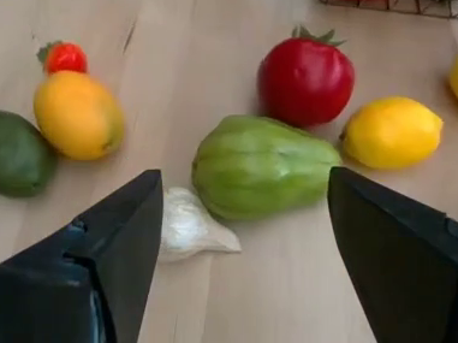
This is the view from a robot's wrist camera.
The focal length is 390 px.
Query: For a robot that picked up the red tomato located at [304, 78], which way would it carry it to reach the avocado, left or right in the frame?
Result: left
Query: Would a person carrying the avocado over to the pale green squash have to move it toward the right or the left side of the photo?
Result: right
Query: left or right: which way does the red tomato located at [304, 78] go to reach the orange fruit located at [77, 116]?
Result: left
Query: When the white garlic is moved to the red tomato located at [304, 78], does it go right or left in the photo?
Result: right
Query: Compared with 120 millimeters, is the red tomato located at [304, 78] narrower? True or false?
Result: true
